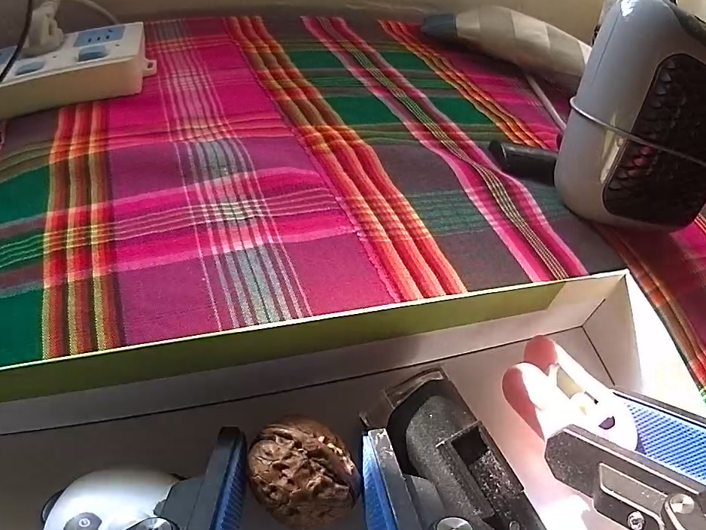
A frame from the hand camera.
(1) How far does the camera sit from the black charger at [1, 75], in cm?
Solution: Around 20.1 centimeters.
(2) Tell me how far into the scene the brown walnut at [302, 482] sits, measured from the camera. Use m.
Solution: It's 0.105 meters away.
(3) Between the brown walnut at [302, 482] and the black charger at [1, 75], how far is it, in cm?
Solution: About 27.0 centimeters.
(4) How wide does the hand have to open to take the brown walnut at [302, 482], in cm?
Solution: 2.6 centimeters, roughly.
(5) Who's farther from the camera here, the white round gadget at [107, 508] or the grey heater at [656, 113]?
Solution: The grey heater is further.
